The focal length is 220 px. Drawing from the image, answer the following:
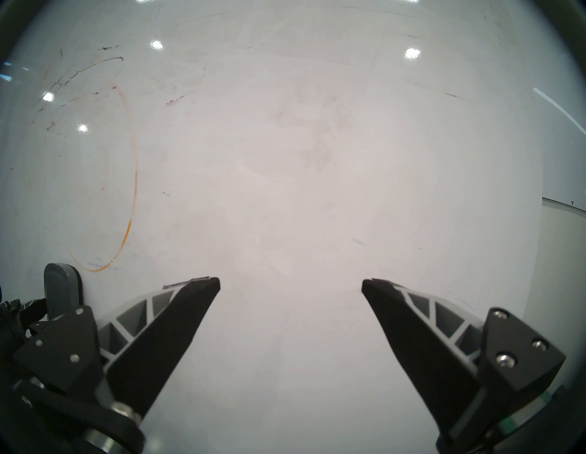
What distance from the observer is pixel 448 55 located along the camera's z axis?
200 mm

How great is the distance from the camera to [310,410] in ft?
0.743

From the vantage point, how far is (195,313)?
0.087 meters

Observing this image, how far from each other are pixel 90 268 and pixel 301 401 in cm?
29.2

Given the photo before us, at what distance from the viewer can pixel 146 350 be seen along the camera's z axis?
0.061 metres

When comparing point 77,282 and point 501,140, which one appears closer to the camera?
point 501,140

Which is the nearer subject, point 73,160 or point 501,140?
point 501,140

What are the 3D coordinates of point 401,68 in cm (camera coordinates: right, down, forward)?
(11.4, -15.8, 20.4)

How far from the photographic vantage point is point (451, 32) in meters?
0.197

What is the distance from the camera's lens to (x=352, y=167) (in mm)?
212

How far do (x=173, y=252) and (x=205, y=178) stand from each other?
8.5 cm

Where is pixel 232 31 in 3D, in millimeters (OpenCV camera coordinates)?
(-62, -206, 210)

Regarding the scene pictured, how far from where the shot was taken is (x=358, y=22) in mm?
203

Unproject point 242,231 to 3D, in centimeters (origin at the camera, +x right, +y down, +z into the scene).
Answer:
(-4.7, 0.9, 22.1)

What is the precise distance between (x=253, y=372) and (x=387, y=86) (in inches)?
13.04

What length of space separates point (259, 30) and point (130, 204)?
23.2 cm

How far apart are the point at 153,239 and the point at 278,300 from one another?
14.8 cm

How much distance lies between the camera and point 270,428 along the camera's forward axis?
0.230 metres

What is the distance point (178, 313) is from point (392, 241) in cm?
19.8

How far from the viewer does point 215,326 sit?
0.227 meters
